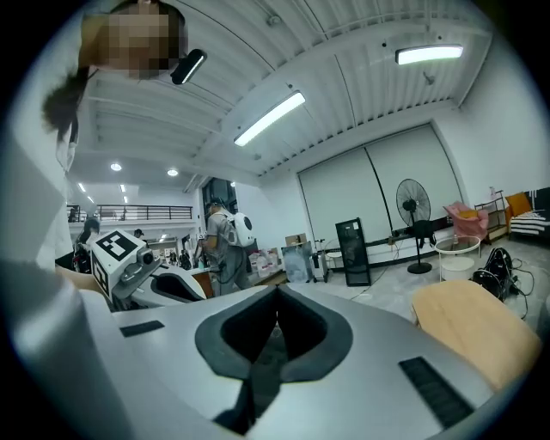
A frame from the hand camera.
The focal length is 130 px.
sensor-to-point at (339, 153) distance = 2.73 m
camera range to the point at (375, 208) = 2.39 m
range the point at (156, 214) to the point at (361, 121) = 9.00 m
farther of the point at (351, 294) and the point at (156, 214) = the point at (156, 214)
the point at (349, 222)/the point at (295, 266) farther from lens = the point at (295, 266)
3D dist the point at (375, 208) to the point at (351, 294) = 1.88 m
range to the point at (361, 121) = 2.09 m
